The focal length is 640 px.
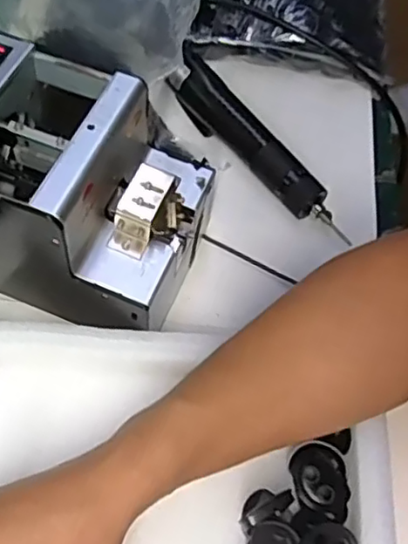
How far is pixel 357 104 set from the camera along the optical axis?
0.611 metres

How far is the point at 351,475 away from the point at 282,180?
23.9 cm

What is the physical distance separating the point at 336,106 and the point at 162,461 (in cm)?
40.4

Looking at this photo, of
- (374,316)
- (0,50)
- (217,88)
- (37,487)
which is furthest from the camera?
(217,88)

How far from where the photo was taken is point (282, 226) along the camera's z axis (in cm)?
54.0

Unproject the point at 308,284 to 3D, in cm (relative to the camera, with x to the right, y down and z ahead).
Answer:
(6.2, 0.7, 39.1)

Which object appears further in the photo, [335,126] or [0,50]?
[335,126]

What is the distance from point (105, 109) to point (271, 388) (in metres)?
0.199

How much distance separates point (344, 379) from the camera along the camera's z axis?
379 millimetres

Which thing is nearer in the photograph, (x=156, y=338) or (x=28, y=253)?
(x=156, y=338)

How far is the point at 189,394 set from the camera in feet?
1.165

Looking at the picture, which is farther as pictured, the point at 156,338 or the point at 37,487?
the point at 156,338

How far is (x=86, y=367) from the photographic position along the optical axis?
1.395 ft

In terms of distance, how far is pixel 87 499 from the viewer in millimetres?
324

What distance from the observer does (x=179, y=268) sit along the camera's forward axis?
462 millimetres

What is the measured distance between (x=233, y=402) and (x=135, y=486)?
0.224ft

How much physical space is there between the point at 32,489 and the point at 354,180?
0.368 meters

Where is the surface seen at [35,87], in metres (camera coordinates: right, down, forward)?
(-0.122, -0.133, 0.446)

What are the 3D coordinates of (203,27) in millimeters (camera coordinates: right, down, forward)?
(-1, -233, 595)

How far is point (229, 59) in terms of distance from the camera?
24.55 inches

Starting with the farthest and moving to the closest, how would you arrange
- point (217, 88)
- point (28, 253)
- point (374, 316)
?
1. point (217, 88)
2. point (28, 253)
3. point (374, 316)

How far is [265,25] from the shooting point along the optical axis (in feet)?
1.949
